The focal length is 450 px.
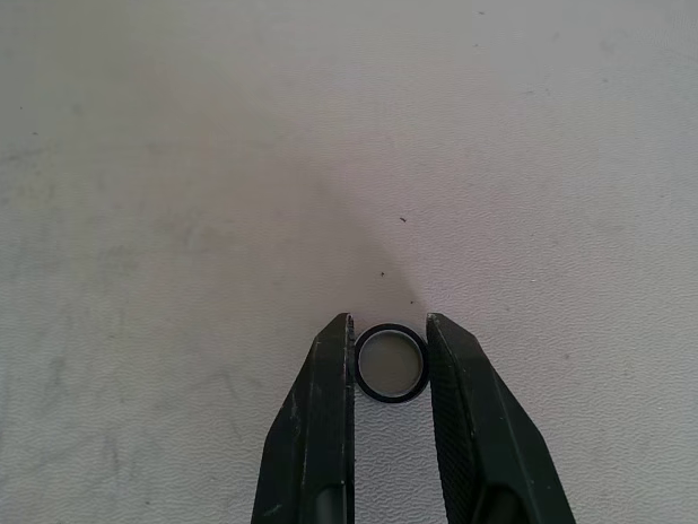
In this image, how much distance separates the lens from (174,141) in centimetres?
12.5

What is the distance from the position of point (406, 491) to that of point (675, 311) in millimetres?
80

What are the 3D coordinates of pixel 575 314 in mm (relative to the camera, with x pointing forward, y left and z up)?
(108, -55, -13)

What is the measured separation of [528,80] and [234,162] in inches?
3.67

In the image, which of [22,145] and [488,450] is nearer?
[488,450]

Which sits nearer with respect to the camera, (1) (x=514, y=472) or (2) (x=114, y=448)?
(1) (x=514, y=472)

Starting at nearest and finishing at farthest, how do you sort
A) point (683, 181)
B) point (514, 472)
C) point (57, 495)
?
point (514, 472), point (57, 495), point (683, 181)

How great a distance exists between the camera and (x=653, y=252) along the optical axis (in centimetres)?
11.6

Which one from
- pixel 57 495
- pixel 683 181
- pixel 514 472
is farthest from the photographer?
pixel 683 181

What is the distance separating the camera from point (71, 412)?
0.320 feet

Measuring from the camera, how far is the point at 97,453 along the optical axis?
0.310ft

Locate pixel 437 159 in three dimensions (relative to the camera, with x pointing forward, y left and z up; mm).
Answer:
(125, -25, 29)

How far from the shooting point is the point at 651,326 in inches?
4.25

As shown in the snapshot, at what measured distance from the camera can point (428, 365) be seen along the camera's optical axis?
9.3cm

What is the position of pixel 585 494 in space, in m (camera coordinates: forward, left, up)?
(0.093, -0.049, -0.049)

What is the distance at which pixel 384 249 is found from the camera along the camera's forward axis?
0.375 ft

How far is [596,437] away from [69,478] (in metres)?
0.115

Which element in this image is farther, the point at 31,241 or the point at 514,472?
the point at 31,241

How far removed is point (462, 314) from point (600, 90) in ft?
0.290

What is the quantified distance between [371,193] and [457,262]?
0.096 ft

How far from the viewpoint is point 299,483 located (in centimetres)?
6.3

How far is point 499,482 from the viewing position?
0.063 metres
